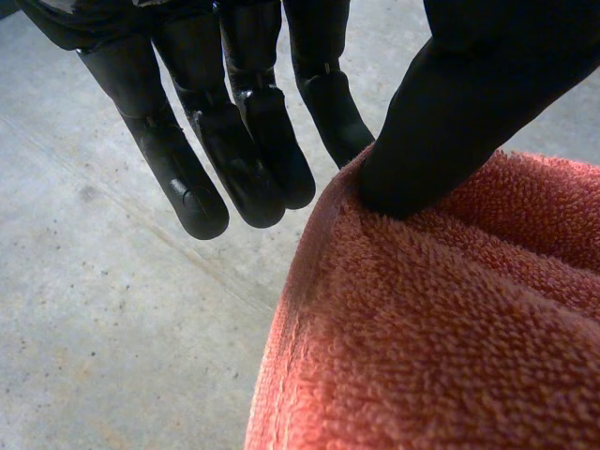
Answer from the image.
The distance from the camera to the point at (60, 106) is 101.4 cm.
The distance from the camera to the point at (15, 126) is 97.6 cm.
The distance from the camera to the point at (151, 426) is 67.1 cm.
